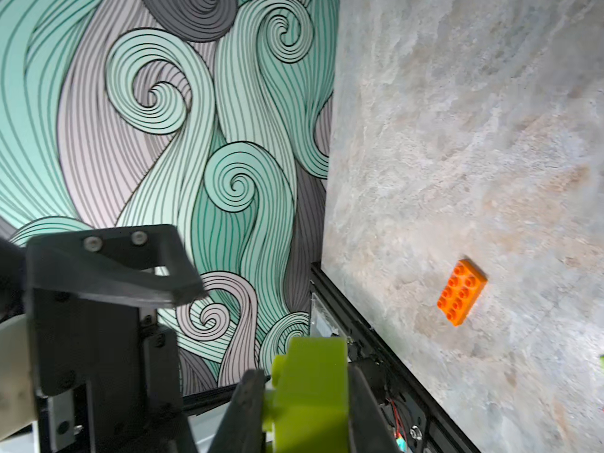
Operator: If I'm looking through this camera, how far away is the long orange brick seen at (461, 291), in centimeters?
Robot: 33.9
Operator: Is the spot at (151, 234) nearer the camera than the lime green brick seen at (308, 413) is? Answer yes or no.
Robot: no
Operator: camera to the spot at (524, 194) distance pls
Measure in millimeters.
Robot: 269
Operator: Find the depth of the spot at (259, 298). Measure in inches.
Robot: 29.2
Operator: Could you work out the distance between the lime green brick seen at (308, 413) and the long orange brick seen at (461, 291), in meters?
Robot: 0.309
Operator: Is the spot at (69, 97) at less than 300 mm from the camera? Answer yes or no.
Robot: no
